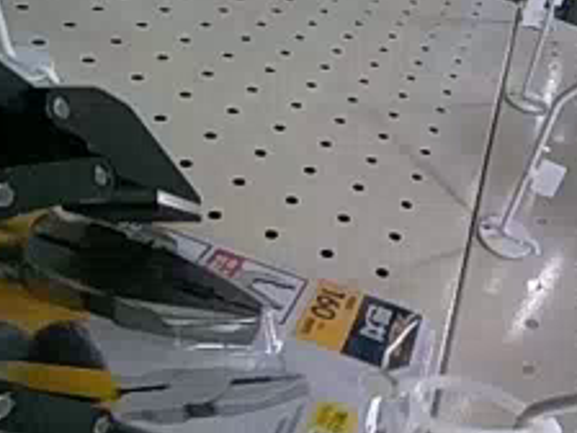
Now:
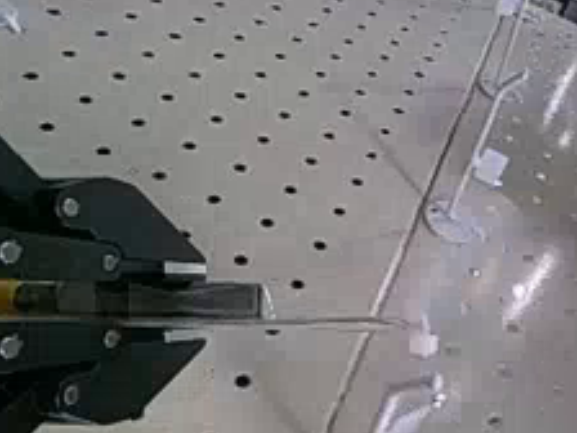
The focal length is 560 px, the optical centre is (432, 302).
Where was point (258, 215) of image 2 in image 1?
[317, 246]
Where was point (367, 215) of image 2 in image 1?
[421, 237]
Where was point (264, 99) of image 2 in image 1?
[303, 129]
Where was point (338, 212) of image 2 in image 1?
[394, 237]
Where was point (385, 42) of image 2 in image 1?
[409, 63]
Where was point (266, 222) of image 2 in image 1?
[326, 253]
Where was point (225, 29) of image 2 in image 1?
[254, 63]
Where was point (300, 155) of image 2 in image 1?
[347, 183]
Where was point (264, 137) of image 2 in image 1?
[309, 168]
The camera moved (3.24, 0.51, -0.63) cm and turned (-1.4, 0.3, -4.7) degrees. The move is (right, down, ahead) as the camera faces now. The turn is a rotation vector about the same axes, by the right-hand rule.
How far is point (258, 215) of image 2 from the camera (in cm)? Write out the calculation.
Match in image 1: (317, 246)
Lens distortion: small
Without the rotation = (317, 246) rotated by (1.4, -0.3, 4.7) degrees = (319, 223)
Parallax in x = 319 - 258 = 61 px
Pixels from centre = 319 - 432 = -113 px
Depth = (focal length * move right - pixels from centre * move ahead) / parallax = (560 * 3.24 - (-113) * (-0.63)) / 61 = (1814.4 - 71.19) / 61 = 1743.21 / 61 = 28.6 cm
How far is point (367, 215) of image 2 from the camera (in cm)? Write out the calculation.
Match in image 1: (421, 237)
Lens distortion: small
Without the rotation = (421, 237) rotated by (1.4, -0.3, 4.7) degrees = (424, 222)
Parallax in x = 424 - 367 = 57 px
Pixels from centre = 424 - 432 = -8 px
Depth = (focal length * move right - pixels from centre * move ahead) / parallax = (560 * 3.24 - (-8) * (-0.63)) / 57 = (1814.4 - 5.04) / 57 = 1809.36 / 57 = 31.7 cm
